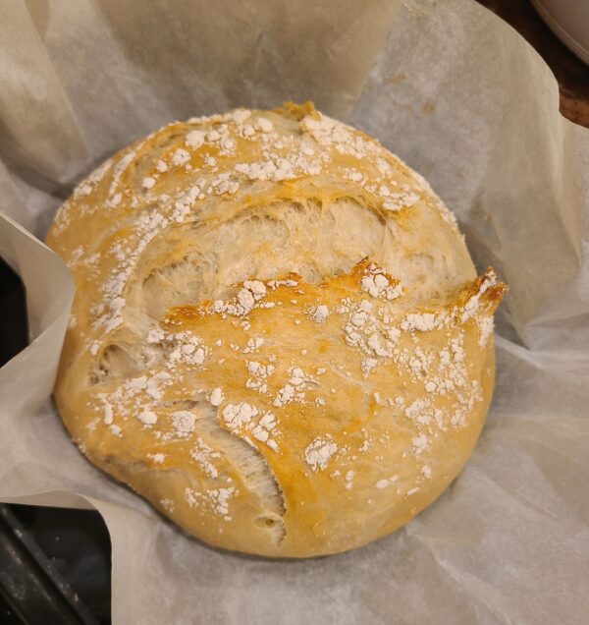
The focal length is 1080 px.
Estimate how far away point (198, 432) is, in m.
0.47
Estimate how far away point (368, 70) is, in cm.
55.2
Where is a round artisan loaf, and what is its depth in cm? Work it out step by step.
Pixel: (272, 332)
Edge pixels: (115, 155), (425, 505)
Size in pixels = sqrt((425 - 115)^2 + (505 - 155)^2) = 468 px
True size: about 21.0 cm
Distance from the camera = focal length * true size / size in pixels = 1080 * 21.0 / 468 = 48.5 cm
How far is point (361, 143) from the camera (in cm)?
52.7
